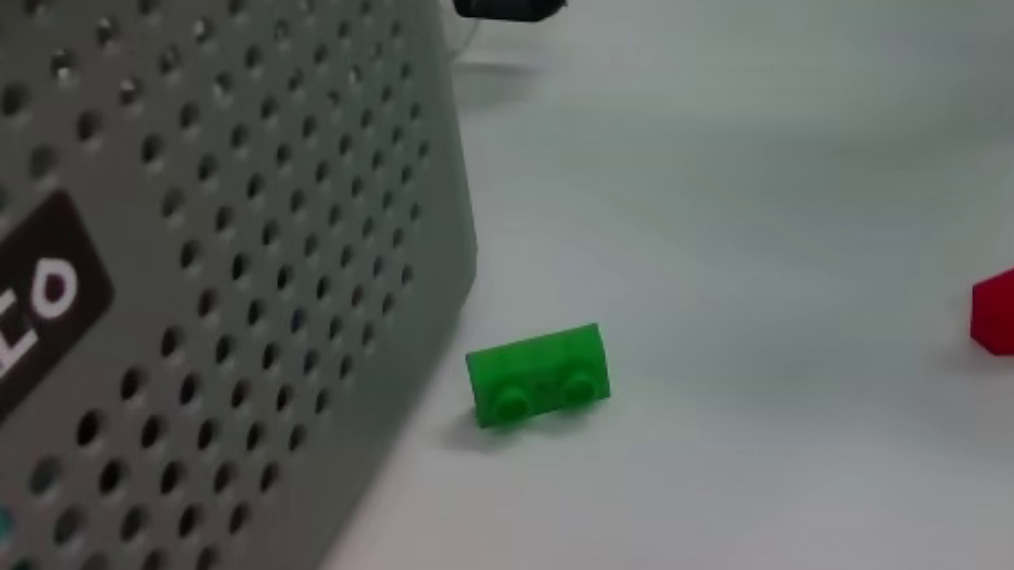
Getting the black logo label at pixel [53, 282] to the green block at pixel [529, 376] means moving it which way on screen, right or left?
=> Right
Which way, closer to the camera or farther from it, must the black logo label at pixel [53, 282] be carried to arrive at the green block at pixel [529, 376]?
=> Farther
which way does the green block at pixel [529, 376] move in the image to get to the black logo label at pixel [53, 282], up or down?
=> Up
The green block at pixel [529, 376] narrower than 0.03 m? Return a boolean.
=> True
